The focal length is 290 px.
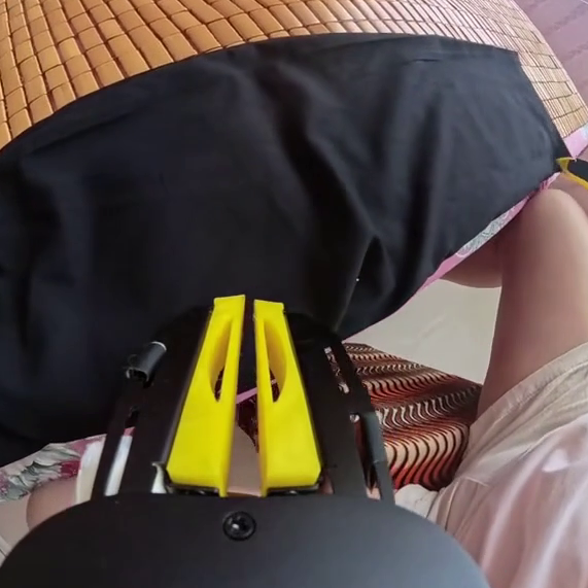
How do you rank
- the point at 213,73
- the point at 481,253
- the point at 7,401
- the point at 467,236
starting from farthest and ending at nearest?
the point at 481,253 → the point at 467,236 → the point at 213,73 → the point at 7,401

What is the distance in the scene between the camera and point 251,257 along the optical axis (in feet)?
0.76

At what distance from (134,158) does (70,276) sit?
0.11 metres

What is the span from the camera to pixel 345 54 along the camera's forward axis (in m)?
0.27

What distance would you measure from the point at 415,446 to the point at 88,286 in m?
0.40

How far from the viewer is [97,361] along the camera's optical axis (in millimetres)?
188

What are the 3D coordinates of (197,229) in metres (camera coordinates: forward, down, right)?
(0.217, -0.052, -0.075)

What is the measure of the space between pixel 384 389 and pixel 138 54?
59.2cm

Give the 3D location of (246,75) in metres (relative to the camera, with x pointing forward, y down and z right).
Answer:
(0.237, -0.215, -0.039)

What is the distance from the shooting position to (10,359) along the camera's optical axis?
157 mm

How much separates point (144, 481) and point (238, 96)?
29.0 centimetres

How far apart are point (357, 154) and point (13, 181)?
317mm

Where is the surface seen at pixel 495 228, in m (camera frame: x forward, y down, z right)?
(0.386, -0.099, 0.312)

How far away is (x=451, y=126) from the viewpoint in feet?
1.01

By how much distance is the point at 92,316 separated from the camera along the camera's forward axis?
18.8cm

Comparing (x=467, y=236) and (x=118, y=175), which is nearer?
(x=118, y=175)

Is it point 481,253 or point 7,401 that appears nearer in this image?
point 7,401

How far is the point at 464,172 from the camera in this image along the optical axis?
312 millimetres

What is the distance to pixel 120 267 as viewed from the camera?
0.646ft

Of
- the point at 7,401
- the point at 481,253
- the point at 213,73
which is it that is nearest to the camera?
the point at 7,401

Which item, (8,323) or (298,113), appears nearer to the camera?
(8,323)

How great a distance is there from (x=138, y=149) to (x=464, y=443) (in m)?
0.50

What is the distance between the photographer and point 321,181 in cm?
24.7
